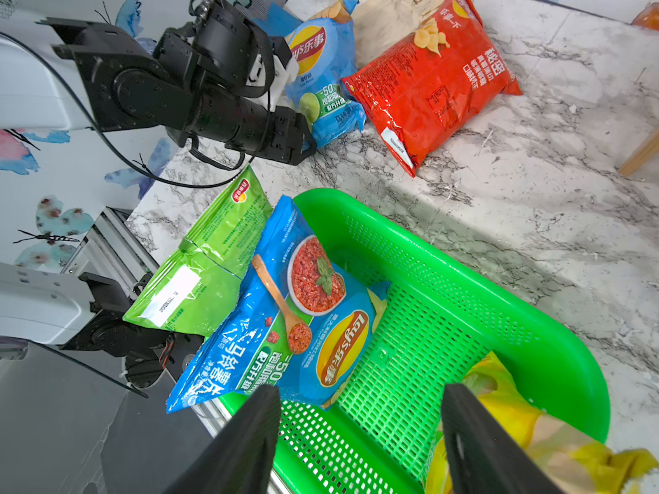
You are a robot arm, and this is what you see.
Measured from the gripper's fingertips, which is farther: the glossy blue snack bag @ (x=306, y=359) or the green bag @ (x=188, y=299)? Answer: the green bag
Tell me which is closer to the gripper's fingertips, the green basket @ (x=355, y=448) or the yellow bag @ (x=572, y=458). Answer: the yellow bag
